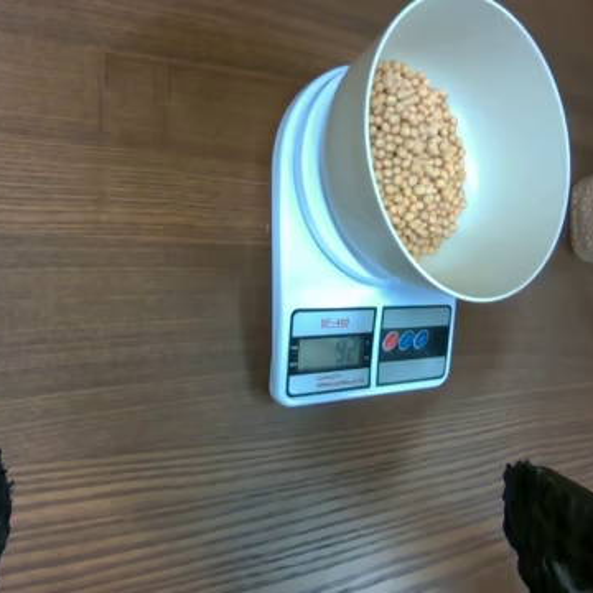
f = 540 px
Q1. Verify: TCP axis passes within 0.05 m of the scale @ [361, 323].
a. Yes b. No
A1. b.

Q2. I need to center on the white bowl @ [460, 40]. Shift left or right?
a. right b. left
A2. a.

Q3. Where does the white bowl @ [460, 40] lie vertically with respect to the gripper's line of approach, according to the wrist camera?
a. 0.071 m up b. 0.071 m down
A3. a.

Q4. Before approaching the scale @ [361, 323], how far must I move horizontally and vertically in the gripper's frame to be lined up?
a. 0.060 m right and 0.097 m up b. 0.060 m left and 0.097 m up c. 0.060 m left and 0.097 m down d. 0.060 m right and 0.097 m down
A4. d.

